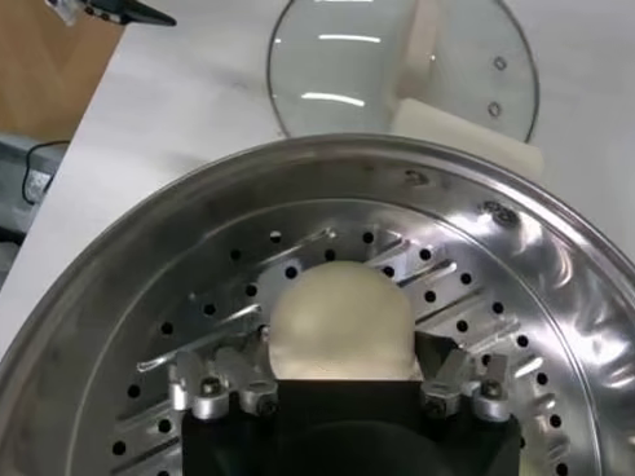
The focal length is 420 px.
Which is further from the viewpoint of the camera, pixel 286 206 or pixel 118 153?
pixel 118 153

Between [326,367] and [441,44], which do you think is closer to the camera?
[326,367]

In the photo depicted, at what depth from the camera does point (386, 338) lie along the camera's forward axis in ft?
0.654

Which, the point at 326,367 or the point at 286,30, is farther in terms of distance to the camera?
the point at 286,30

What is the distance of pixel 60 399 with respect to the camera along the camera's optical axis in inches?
7.52

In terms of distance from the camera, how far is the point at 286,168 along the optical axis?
0.640ft

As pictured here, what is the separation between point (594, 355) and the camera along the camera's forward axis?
21.7 cm

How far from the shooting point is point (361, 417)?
0.145 meters

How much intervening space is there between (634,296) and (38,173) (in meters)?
1.112

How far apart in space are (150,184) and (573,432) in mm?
379

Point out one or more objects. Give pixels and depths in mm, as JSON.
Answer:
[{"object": "steamer floor", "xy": [543, 324], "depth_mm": 237}, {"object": "baozi", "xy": [340, 314], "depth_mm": 198}]

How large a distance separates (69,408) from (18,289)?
230mm

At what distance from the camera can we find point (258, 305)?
23.7 cm

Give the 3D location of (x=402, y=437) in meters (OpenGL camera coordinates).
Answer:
(0.026, -0.061, -0.130)

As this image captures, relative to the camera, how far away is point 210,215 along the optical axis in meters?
0.207

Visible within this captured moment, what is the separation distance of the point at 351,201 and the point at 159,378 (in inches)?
5.62

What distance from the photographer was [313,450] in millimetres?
125

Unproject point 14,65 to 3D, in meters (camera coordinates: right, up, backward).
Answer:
(-0.868, 0.495, -1.204)
